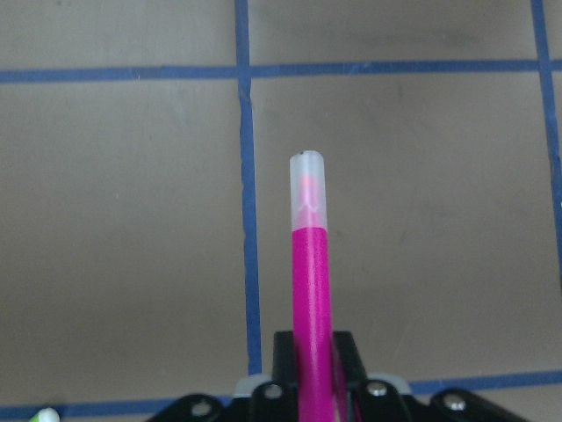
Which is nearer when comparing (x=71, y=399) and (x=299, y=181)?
(x=299, y=181)

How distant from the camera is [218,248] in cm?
29.9

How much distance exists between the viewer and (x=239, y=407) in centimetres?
11.4

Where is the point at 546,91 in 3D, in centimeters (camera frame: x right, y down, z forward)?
(20.9, -9.5, 32.3)

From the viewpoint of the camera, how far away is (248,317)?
0.968 feet

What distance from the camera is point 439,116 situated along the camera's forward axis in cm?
31.6

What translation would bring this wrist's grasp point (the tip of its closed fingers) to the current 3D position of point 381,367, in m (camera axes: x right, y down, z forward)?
(0.060, 0.056, 0.136)

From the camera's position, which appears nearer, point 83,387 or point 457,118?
point 83,387

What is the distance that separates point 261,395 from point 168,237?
0.668 ft

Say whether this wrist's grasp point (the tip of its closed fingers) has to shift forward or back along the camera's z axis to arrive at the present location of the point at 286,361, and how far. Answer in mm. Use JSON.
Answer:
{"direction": "back", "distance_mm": 26}

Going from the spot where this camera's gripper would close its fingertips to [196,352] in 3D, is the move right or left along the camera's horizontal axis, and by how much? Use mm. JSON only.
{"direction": "left", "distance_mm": 73}

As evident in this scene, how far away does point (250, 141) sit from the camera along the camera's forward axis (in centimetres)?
30.8

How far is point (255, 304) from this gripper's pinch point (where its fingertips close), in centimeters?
14.0

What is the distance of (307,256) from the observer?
161 millimetres

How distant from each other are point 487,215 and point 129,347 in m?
0.28

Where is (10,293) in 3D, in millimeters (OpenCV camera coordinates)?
(-194, 58, 289)

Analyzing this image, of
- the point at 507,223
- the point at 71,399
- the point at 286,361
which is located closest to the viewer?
the point at 286,361

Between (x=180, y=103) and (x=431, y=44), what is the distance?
0.20 metres

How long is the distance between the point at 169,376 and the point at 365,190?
0.642ft

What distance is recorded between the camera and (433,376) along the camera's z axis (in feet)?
0.97

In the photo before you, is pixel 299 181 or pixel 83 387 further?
pixel 83 387

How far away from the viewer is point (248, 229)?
0.988 ft

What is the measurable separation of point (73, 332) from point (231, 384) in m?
0.12

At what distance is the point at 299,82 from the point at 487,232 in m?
0.18

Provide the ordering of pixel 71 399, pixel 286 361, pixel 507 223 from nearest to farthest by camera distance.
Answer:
pixel 286 361 → pixel 71 399 → pixel 507 223

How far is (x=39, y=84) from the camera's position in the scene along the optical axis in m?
0.30

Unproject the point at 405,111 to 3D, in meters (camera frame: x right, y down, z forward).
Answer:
(0.094, -0.077, 0.315)
